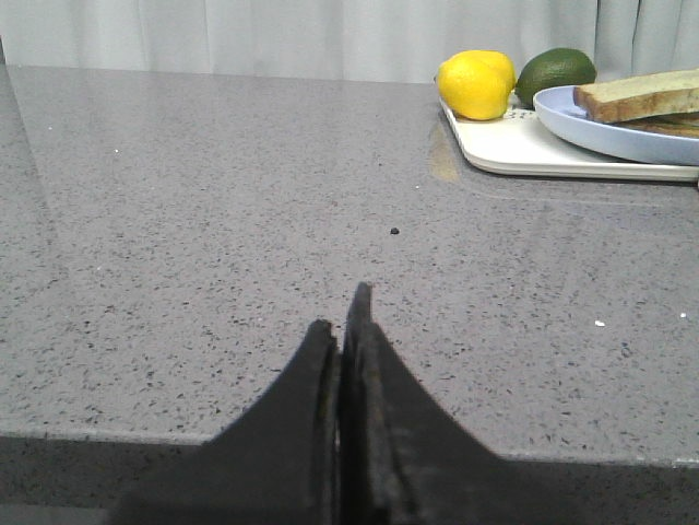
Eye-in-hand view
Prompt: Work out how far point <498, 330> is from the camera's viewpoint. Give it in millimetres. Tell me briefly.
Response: 247 millimeters.

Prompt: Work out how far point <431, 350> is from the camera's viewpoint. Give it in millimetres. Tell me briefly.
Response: 233 millimeters.

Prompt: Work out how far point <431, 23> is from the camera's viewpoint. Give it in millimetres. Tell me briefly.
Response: 728 millimeters.

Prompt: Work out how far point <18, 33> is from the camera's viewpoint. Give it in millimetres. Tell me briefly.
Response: 743 millimeters.

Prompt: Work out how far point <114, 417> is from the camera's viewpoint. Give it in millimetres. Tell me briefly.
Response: 194 millimeters.

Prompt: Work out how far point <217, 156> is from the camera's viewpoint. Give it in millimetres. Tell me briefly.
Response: 453 millimeters.

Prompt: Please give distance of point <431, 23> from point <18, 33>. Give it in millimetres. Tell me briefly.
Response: About 569 millimeters, straight-line.

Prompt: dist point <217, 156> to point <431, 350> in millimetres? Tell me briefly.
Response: Just about 289 millimeters.

